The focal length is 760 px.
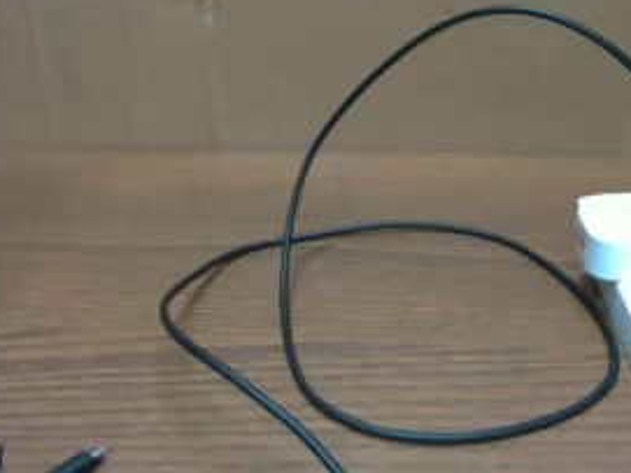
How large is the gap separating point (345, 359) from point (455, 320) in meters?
0.068

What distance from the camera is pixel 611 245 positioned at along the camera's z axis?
39.4cm

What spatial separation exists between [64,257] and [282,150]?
0.208 m

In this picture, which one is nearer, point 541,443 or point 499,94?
point 541,443

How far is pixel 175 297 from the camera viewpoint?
18.09 inches

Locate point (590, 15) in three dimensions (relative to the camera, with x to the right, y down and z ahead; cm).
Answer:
(20.7, -16.6, 54.4)

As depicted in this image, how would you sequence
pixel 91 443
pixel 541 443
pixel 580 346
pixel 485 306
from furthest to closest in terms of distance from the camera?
pixel 485 306
pixel 580 346
pixel 91 443
pixel 541 443

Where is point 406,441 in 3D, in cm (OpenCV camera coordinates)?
(4.2, 9.2, 34.7)

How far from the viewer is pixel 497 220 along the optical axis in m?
0.515

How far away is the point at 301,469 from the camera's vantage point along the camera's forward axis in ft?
1.111

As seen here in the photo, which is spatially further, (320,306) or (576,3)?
(576,3)

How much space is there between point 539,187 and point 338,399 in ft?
0.864

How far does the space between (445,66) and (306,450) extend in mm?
346

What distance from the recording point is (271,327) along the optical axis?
0.426 metres

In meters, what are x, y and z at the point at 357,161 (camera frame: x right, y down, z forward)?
(0.035, -0.061, 0.608)

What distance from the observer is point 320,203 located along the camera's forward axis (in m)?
0.551

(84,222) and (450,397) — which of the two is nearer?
(450,397)

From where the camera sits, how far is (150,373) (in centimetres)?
40.1

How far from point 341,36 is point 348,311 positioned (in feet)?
0.815

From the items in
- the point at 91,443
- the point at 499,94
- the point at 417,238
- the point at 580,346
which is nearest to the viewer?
the point at 91,443

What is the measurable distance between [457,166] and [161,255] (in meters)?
0.241

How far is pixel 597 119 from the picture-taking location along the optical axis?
1.914ft

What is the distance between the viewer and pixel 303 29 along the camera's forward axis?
0.586 m
